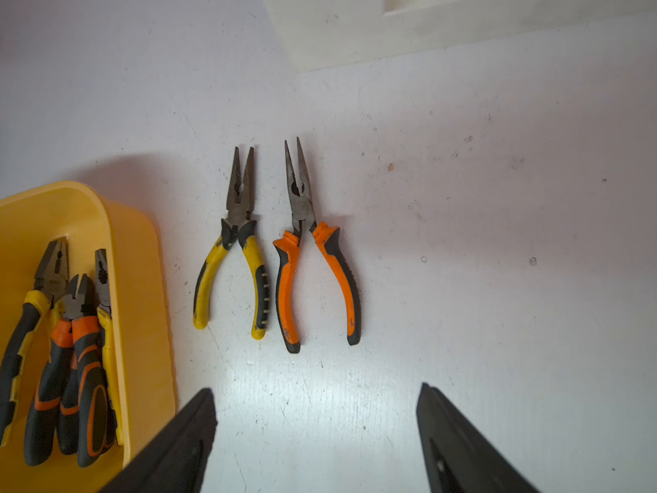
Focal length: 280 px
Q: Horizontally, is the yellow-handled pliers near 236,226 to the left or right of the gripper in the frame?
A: left
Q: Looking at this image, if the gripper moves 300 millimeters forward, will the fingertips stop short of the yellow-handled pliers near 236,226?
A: no
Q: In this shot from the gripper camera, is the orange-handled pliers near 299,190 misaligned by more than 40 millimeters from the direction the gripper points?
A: no
